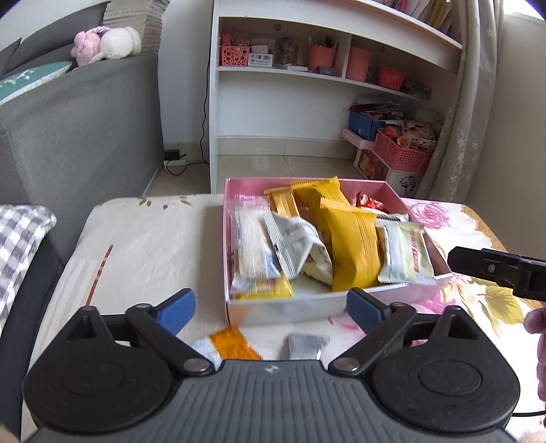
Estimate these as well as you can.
Between the surface at (x=248, y=364) and the surface at (x=397, y=267), the distance is 0.223m.
The depth of the surface at (x=324, y=32) is 0.802m.
Out of the surface at (x=397, y=267) and the surface at (x=446, y=284), the one further from the camera is the surface at (x=446, y=284).
